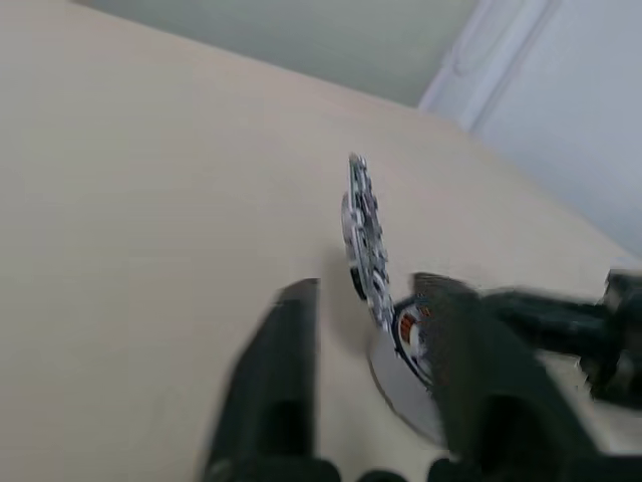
distance from camera to the lid @ (363,227)?
a: 29.5 centimeters
b: 46.6 centimeters
c: 73.7 centimeters
d: 18.6 centimeters
d
distance from camera to the spot at pixel (270,455)?
a: 1.8 centimeters
b: 6.9 centimeters
c: 13.6 centimeters
d: 3.5 centimeters
b
distance from camera to the spot at pixel (583,433)?
a: 7.0 centimeters
b: 10.1 centimeters
a
distance from camera to the spot at pixel (446,285)?
a: 14.9 centimeters
b: 10.3 centimeters
b
distance from camera to the spot at pixel (568,24)?
a: 148.5 centimeters
b: 86.9 centimeters
c: 29.8 centimeters
d: 50.9 centimeters
b
distance from camera to the spot at pixel (397,413)?
a: 41.3 centimeters
b: 193.1 centimeters
c: 89.3 centimeters
d: 19.1 centimeters
d
